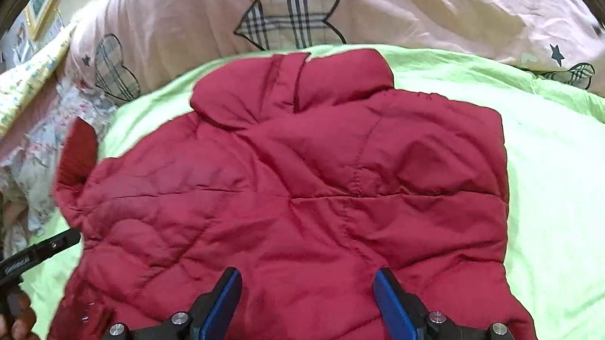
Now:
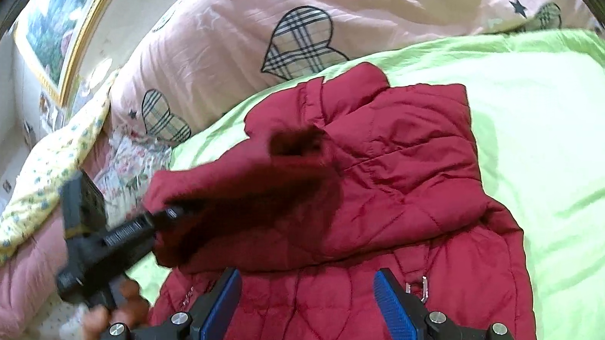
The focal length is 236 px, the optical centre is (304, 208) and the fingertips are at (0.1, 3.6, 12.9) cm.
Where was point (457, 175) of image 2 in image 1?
[479, 257]
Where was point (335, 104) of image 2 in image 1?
[315, 91]
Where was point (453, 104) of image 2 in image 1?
[496, 142]
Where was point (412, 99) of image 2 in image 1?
[443, 117]
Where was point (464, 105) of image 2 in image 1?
[503, 145]
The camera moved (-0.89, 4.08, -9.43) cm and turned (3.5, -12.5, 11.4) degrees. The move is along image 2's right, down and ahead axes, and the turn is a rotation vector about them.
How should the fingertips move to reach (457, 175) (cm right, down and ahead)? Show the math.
In image 1: (479, 257)
Lens distortion: too large to triangulate
Depth ~ 17.3 cm
Right of the camera ~ 13.4 cm
Down from the camera ~ -2.8 cm
Offset = (right, down, depth) - fingertips = (13.4, -2.8, 17.3) - (0.1, 3.6, 12.9) = (13.3, -6.4, 4.4) cm
Between the fingers? no
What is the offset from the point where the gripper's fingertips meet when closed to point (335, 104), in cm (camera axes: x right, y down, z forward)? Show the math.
In image 1: (315, 91)
Lens distortion: small
With the camera's turn undone = (315, 91) rotated by (-3.5, 12.5, -11.4) degrees = (344, 101)
Disparity in x = 344 - 335 = 9 px, too small to triangulate
Depth ~ 31.6 cm
Right of the camera ~ 4.5 cm
Down from the camera ~ -15.1 cm
Offset = (right, down, depth) - fingertips = (4.5, -15.1, 31.6) - (0.1, 3.6, 12.9) = (4.4, -18.7, 18.7) cm
Between the fingers? no
